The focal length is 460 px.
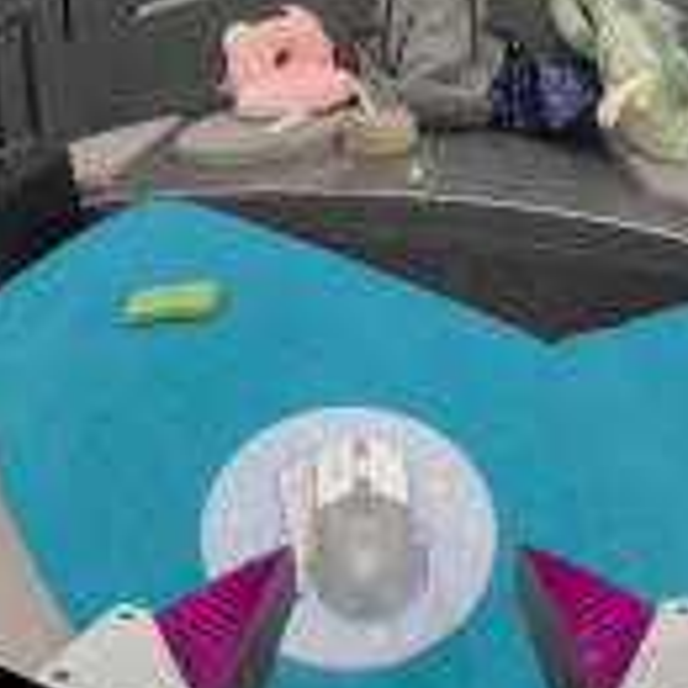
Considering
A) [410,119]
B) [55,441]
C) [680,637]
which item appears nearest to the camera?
[680,637]

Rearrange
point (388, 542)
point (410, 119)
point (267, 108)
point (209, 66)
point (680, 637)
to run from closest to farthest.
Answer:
1. point (680, 637)
2. point (388, 542)
3. point (410, 119)
4. point (267, 108)
5. point (209, 66)

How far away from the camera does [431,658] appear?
0.222m

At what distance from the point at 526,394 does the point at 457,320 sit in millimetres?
115

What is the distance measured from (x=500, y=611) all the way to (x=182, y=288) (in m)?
0.434

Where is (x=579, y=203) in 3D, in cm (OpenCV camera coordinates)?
(38.7, -24.6, 68.4)

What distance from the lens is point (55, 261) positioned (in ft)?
2.012

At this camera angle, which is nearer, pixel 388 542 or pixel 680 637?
pixel 680 637

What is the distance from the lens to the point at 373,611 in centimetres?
23.2

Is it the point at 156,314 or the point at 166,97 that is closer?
the point at 156,314

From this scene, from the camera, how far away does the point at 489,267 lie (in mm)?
743

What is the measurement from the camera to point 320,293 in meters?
0.504

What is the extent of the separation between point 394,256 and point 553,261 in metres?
0.269

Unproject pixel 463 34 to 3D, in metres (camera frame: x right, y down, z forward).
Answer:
(0.239, -0.713, 0.853)

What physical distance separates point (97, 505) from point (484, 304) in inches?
26.53

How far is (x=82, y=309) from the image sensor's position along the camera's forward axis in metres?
0.515

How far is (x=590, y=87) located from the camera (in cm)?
85.5

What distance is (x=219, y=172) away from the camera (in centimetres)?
83.9

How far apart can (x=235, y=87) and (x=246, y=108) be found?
105mm

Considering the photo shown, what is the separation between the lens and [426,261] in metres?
0.769

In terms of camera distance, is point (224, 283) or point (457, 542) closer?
point (457, 542)

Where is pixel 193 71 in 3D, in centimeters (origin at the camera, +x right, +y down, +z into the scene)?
(-45.9, -78.3, 110.7)

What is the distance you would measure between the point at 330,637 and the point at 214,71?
1.335m
